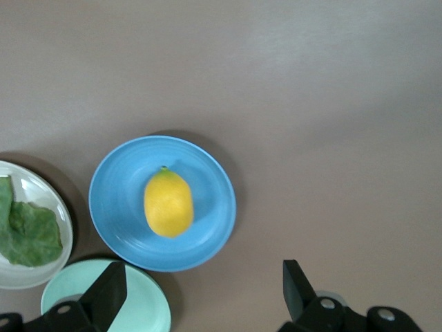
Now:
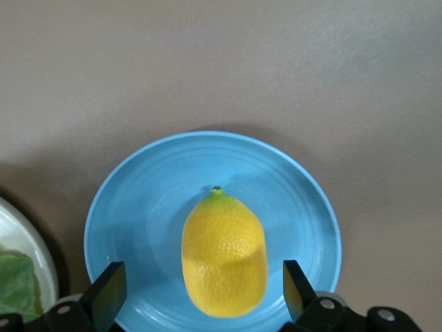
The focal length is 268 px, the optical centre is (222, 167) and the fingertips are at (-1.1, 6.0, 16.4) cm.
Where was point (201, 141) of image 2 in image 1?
[157, 140]
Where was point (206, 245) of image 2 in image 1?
[156, 196]
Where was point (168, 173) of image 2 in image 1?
[137, 159]
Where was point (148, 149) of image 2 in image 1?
[125, 145]
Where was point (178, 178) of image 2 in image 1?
[144, 162]
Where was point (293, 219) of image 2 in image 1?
[210, 188]
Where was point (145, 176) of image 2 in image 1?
[124, 161]
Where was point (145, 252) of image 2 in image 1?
[124, 205]
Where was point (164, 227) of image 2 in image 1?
[136, 190]
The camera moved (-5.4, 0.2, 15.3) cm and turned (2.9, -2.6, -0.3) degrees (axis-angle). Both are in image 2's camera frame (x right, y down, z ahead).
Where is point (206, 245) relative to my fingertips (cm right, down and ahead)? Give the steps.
In image 1: (156, 196)
Lens distortion: small
With the camera's turn undone = (156, 196) rotated by (-2.9, 2.6, 0.3) degrees = (168, 209)
Shift in x = 168 - 206 = -38 px
Pixels from centre = 168 - 222 = -54 px
Depth = (focal length * move right - pixels from centre * move ahead) / shift = (268 * (-5.4) - (-54) * 15.3) / (-38) = (-1447.2 - (-826.2)) / (-38) = -621 / (-38) = 16.3 cm
Right of the camera = (x - centre x) * depth / focal length = (206 - 222) * 16.3 / 268 = -1.0 cm
Down from the camera = (y - centre y) * depth / focal length = (245 - 167) * 16.3 / 268 = 4.7 cm
Offset = (right, down, depth) - fingertips = (-1.0, 4.7, 16.3) - (-1.1, 6.0, 16.4) = (0.1, -1.3, -0.1) cm
Between the fingers? maybe
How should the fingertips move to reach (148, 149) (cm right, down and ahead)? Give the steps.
In image 1: (125, 145)
Lens distortion: small
With the camera's turn undone = (125, 145) rotated by (-2.9, 2.6, 0.3) degrees = (139, 158)
Shift in x = 139 - 148 = -9 px, too small to triangulate
Depth ≈ 19.1 cm
Right of the camera = (x - centre x) * depth / focal length = (148 - 222) * 19.1 / 268 = -5.3 cm
Down from the camera = (y - centre y) * depth / focal length = (149 - 167) * 19.1 / 268 = -1.3 cm
Offset = (right, down, depth) - fingertips = (-5.3, -1.3, 19.1) - (-1.1, 6.0, 16.4) = (-4.2, -7.3, 2.7) cm
Between the fingers? no
